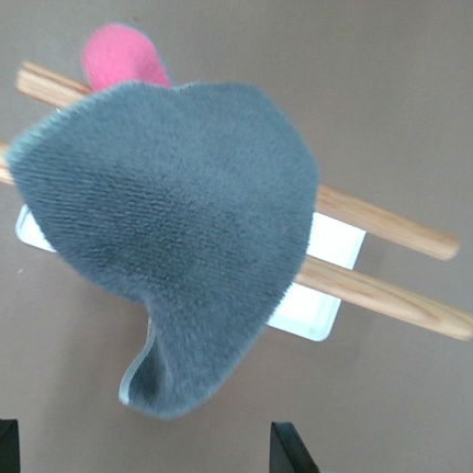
the towel at 170,207 above/below tool axis (wrist cam) (mm): up by 83
depth reading for the towel at 170,207 (mm): 124
the rods at 390,225 separation from fingertips (mm): 157
